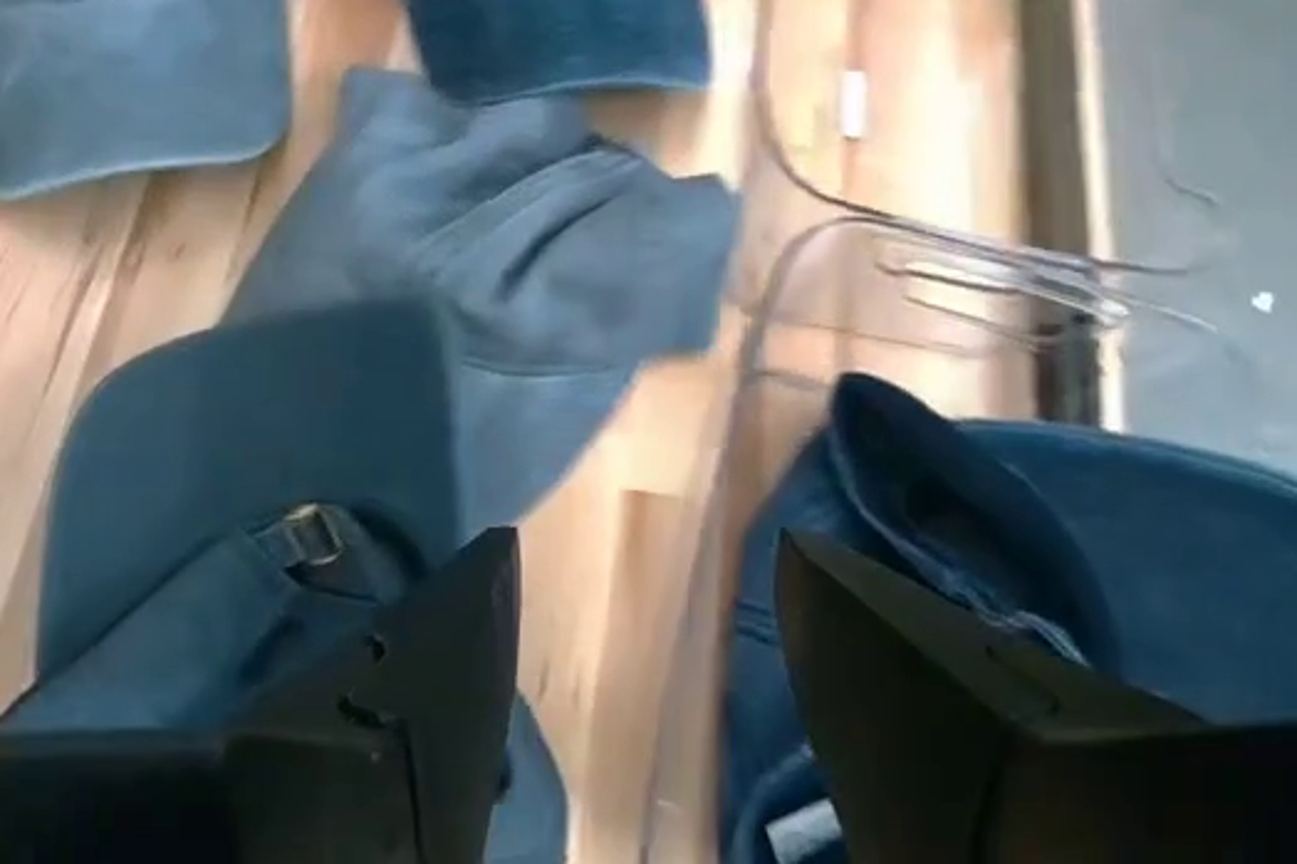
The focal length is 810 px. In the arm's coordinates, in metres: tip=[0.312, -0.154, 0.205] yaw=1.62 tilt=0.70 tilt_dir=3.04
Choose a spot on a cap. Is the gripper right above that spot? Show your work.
Cap: pixel (523, 33)
Going straight down, the gripper lands at: (544, 648)
Offset right in the image ≈ -0.018 m
Offset up in the image ≈ 0.249 m
Image right, in the arm's axes = (cos(yaw), sin(yaw)) = (cos(1.62), sin(1.62)) = (-0.049, 0.999)
Image up, in the arm's axes = (-sin(yaw), cos(yaw)) = (-0.999, -0.049)
Move = offset right · image right + offset up · image up = -0.018 · (-0.049, 0.999) + 0.249 · (-0.999, -0.049) = (-0.248, -0.030) m
Target = tip + move = (0.312, -0.154) + (-0.248, -0.030) = (0.064, -0.184) m
Distance to move = √((-0.248)² + (-0.030)²) = 0.250 m
Lined up (within 0.02 m)? 0.250 ≥ 0.02, so no
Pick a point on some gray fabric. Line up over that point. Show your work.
Gray fabric: pixel (105, 73)
Going straight down, the gripper lands at: (544, 648)
Offset right in the image ≈ -0.178 m
Offset up in the image ≈ 0.209 m
Image right, in the arm's axes = (cos(yaw), sin(yaw)) = (cos(1.62), sin(1.62)) = (-0.049, 0.999)
Image up, in the arm's axes = (-sin(yaw), cos(yaw)) = (-0.999, -0.049)
Move = offset right · image right + offset up · image up = -0.178 · (-0.049, 0.999) + 0.209 · (-0.999, -0.049) = (-0.200, -0.188) m
Target = tip + move = (0.312, -0.154) + (-0.200, -0.188) = (0.112, -0.342) m
Distance to move = √((-0.200)² + (-0.188)²) = 0.274 m
Lined up before moving (within 0.02 m)? 0.274 ≥ 0.02, so no
